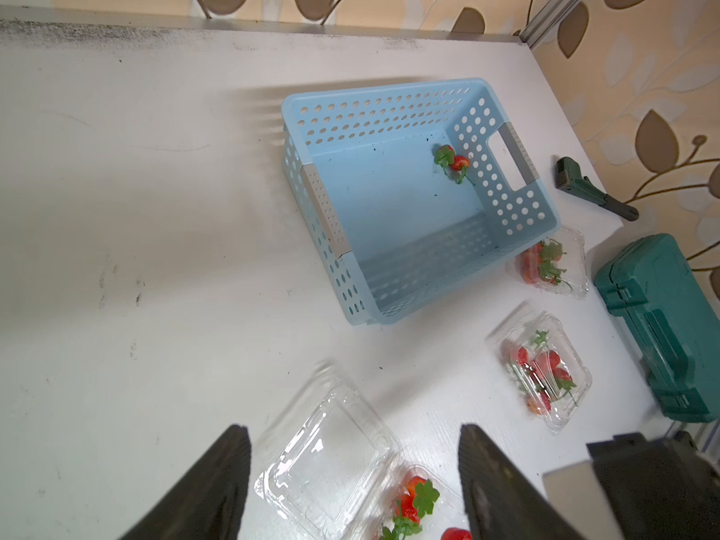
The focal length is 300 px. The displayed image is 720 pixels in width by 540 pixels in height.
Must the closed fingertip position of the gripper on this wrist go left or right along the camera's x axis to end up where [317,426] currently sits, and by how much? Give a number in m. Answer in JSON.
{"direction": "left", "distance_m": 0.039}

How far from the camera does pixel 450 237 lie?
40.5cm

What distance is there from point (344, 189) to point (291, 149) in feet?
0.297

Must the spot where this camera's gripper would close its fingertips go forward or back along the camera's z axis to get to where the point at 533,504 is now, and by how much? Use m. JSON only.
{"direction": "back", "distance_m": 0.031}

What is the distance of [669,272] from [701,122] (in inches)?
10.28

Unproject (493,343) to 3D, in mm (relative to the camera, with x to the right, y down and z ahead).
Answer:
(170, 87, 386)

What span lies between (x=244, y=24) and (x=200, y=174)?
0.225m

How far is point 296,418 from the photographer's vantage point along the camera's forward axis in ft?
0.902

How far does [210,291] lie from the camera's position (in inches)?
10.88

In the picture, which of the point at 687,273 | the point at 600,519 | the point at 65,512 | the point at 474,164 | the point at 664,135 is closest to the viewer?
the point at 600,519

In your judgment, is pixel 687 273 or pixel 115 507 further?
pixel 687 273

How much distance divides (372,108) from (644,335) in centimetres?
50.9

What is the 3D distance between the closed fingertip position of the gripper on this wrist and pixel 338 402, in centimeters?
21.0

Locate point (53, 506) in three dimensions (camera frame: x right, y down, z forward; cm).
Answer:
(-20.9, 15.1, 20.2)

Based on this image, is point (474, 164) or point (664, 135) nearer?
point (474, 164)

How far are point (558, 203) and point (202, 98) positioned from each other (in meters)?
0.559

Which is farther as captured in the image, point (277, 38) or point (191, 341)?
point (277, 38)

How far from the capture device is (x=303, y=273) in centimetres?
31.5

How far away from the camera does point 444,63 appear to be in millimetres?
518

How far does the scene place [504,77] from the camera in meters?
0.578

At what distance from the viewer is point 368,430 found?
0.974 feet

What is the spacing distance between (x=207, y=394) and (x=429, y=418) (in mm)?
221

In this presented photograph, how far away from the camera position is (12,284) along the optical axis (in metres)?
0.224

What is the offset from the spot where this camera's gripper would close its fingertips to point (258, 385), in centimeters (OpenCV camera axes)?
(-9.0, 4.7, 17.5)

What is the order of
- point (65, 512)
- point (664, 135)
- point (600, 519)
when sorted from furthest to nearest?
point (664, 135), point (65, 512), point (600, 519)

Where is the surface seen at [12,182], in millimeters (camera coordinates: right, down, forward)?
(-285, -67, 241)

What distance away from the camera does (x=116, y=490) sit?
0.216m
